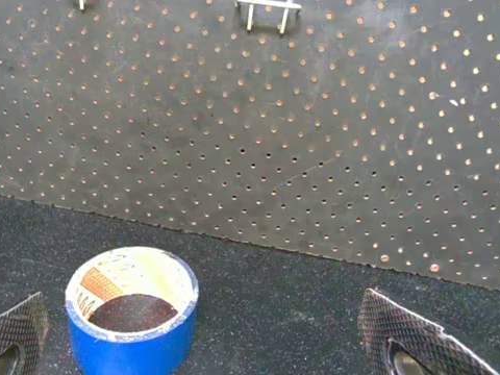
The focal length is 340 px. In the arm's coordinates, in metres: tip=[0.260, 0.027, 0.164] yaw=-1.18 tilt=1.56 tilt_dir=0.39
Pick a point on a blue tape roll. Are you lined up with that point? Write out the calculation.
Blue tape roll: pixel (149, 352)
Spot straight below the gripper: below the image
Gap right in the image ~ -0.021 m
Gap up in the image ~ 0.062 m
Image right, in the arm's axes = (cos(yaw), sin(yaw)) = (cos(-1.18), sin(-1.18)) = (0.381, -0.925)
Image up, in the arm's axes = (-sin(yaw), cos(yaw)) = (0.925, 0.381)
Move = gap right * image right + gap up * image up = -0.021 * (0.381, -0.925) + 0.062 * (0.925, 0.381) = (0.049, 0.043) m
Goal = tip + move = (0.260, 0.027) + (0.049, 0.043) = (0.309, 0.070) m
Length of the move = sqrt(0.049**2 + 0.043**2) = 0.065 m
Lined up (within 0.02 m)? 0.065 >= 0.02, so no
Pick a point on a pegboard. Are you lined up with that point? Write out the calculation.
Pegboard: pixel (329, 140)
Spot straight below the gripper: below the image
Gap right in the image ~ 0.117 m
Gap up in the image ~ 0.233 m
Image right, in the arm's axes = (cos(yaw), sin(yaw)) = (cos(-1.18), sin(-1.18)) = (0.381, -0.925)
Image up, in the arm's axes = (-sin(yaw), cos(yaw)) = (0.925, 0.381)
Move = gap right * image right + gap up * image up = 0.117 * (0.381, -0.925) + 0.233 * (0.925, 0.381) = (0.260, -0.019) m
Goal = tip + move = (0.260, 0.027) + (0.260, -0.019) = (0.520, 0.008) m
Length of the move = sqrt(0.260**2 + (-0.019)**2) = 0.261 m
Lined up (within 0.02 m)? 0.261 >= 0.02, so no
